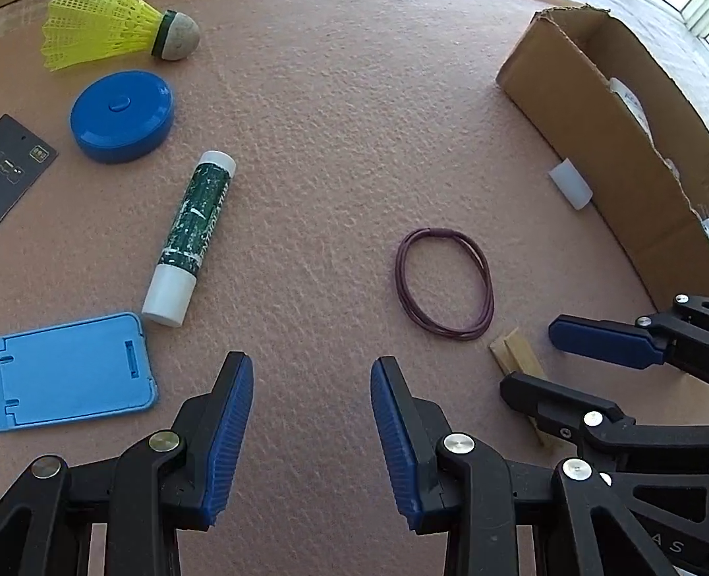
Query: What's the depth to the yellow shuttlecock @ x=113, y=25?
Result: 13.8cm
Query: Tell me whether the blue round case @ x=122, y=115 is closer to the camera than the blue phone stand @ x=59, y=377.
Result: nope
Query: What's the z-distance of point x=638, y=221 from the camera?
Result: 20.3cm
Query: Give the depth of point x=70, y=58 relative to the camera.
Result: 14.3cm
Query: what is distance of the green lip balm tube @ x=195, y=231 to the camera
Result: 13.6cm
Query: What's the range from the camera to point x=55, y=78?
Result: 15.2cm
Query: What is the depth value of point x=172, y=284?
Result: 12.9cm
